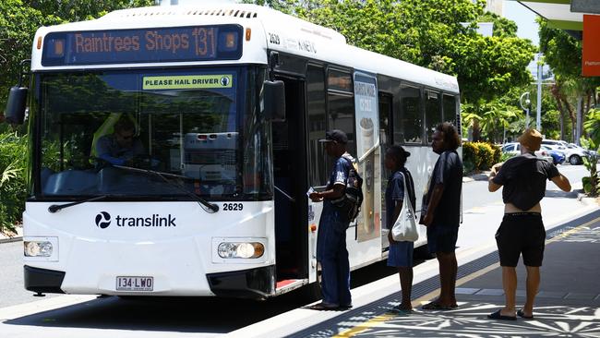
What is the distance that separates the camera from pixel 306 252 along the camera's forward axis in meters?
10.6

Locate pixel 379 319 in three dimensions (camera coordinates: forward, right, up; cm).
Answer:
(976, 75, -142)

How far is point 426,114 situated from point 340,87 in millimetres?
4250

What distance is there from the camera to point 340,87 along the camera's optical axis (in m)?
11.9

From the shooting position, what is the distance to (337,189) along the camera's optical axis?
1005 centimetres

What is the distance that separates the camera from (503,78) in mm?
48844

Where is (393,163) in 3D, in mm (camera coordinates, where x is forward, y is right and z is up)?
(10211, 925, 50)

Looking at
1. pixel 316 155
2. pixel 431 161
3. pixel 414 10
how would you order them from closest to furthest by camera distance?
pixel 316 155, pixel 431 161, pixel 414 10

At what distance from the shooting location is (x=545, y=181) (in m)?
9.30

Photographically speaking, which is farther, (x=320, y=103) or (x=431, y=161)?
(x=431, y=161)

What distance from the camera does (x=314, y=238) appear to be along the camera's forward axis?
10859mm

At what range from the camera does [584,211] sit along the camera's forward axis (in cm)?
2702

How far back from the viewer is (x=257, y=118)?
953cm

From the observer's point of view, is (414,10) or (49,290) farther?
(414,10)

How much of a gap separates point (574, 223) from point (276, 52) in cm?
1474

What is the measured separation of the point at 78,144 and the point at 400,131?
5.80m

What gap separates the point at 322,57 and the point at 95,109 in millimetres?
2784

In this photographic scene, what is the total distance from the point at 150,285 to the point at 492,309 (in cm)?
346

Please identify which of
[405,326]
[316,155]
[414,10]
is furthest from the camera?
[414,10]

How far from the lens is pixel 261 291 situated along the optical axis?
945 centimetres

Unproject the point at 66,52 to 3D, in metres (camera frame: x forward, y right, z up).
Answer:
(10.04, -2.27, 1.13)

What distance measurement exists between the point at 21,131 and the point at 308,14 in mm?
20138

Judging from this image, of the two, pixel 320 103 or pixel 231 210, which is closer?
pixel 231 210
